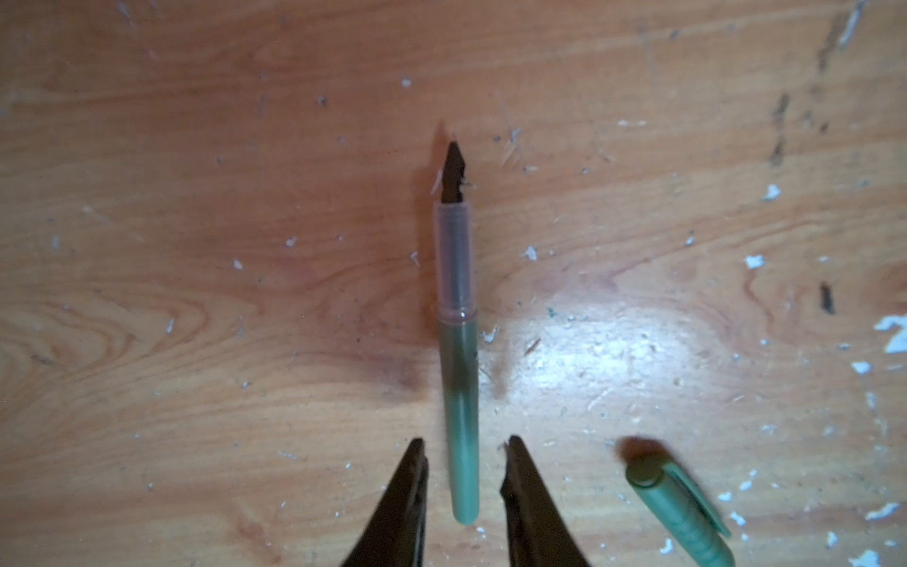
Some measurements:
Question: Scanning the photo from the right edge inward, does the dark green pen at (659, 481) show up later than the light green pen at (458, 333)?
Answer: no

Question: Would nudging the camera rightward bring the dark green pen at (659, 481) closer to the middle of the view?
Answer: yes

